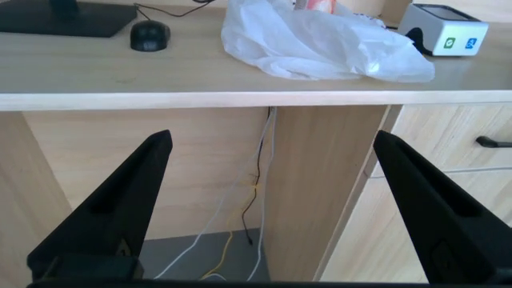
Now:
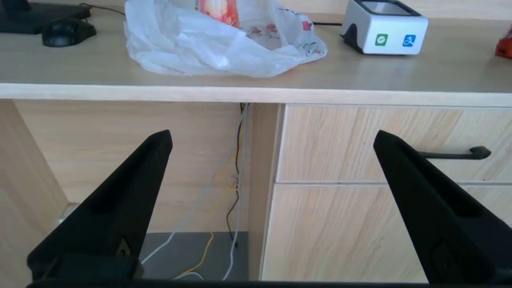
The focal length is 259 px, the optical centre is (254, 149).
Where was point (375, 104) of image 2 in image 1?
[474, 102]
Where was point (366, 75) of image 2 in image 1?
[457, 76]
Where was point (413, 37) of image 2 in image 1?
[474, 40]
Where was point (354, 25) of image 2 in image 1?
[417, 29]
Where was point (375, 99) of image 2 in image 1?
[478, 98]
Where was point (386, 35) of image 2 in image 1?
[453, 39]
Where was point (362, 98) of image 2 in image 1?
[467, 97]
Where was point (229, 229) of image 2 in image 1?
[245, 227]
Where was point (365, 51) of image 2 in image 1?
[434, 53]
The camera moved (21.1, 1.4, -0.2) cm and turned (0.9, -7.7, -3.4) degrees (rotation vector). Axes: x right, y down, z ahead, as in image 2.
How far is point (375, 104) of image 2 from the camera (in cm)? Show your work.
Same point in image 1: (474, 102)
Lens distortion: small
With the camera's turn undone = (474, 102) rotated by (-0.9, 7.7, 3.4) degrees = (544, 116)
Parallax in x = 544 − 375 = 169 px
Pixels from centre = 544 − 254 = 290 px
Depth = (focal length × move right − pixels from centre × move ahead) ÷ parallax = (259 × 21.1 − 290 × (-0.2)) ÷ 169 = (5464.9 − (-58)) ÷ 169 = 5522.9 ÷ 169 = 32.7 cm
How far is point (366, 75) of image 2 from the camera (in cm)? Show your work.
Same point in image 1: (457, 76)
Lens distortion: small
With the camera's turn undone = (457, 76) rotated by (-0.9, 7.7, 3.4) degrees = (524, 86)
Parallax in x = 524 − 366 = 158 px
Pixels from centre = 524 − 254 = 270 px
Depth = (focal length × move right − pixels from centre × move ahead) ÷ parallax = (259 × 21.1 − 270 × (-0.2)) ÷ 158 = (5464.9 − (-54)) ÷ 158 = 5518.9 ÷ 158 = 34.9 cm
